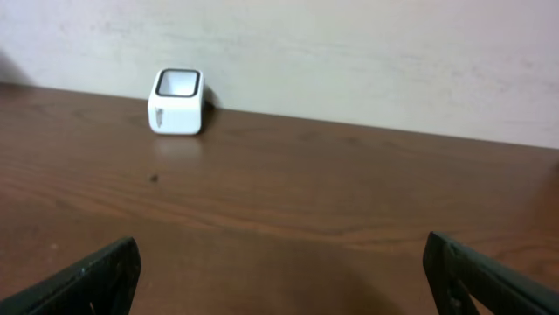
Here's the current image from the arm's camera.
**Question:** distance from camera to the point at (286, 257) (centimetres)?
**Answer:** 29.5 centimetres.

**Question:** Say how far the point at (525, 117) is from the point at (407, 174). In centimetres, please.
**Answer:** 29.7 centimetres.

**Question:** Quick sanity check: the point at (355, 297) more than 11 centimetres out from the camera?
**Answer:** Yes.

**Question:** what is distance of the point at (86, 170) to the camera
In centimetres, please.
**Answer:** 39.5 centimetres.

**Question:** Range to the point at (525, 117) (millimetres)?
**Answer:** 533 millimetres.

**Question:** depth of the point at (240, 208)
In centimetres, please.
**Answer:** 35.2 centimetres.

